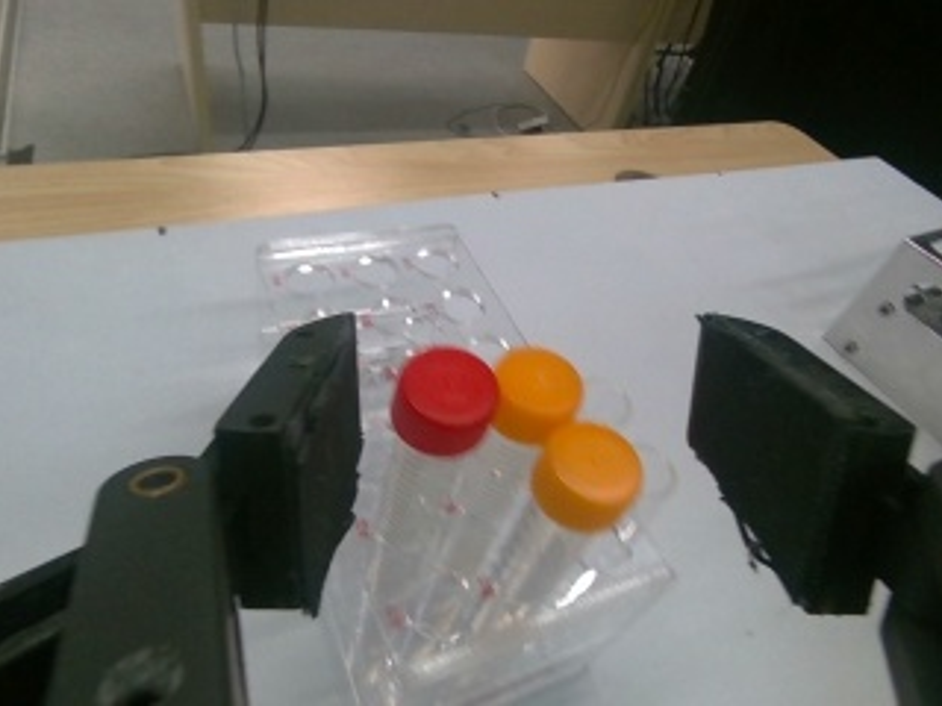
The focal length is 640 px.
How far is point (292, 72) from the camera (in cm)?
197.0
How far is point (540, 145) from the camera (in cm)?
51.4
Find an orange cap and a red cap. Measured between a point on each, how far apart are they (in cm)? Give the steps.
Orange cap: at (584, 478), depth ≈ 12.5 cm
Red cap: at (443, 410), depth ≈ 12.1 cm
Difference across the image ≈ 3.1 cm
Depth difference = 12.5 - 12.1 = 0.4 cm
Straight-line distance = sqrt(difference across the image^2 + depth difference^2) = sqrt(3.1^2 + 0.4^2) = 3.1 cm
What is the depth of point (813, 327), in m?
0.38
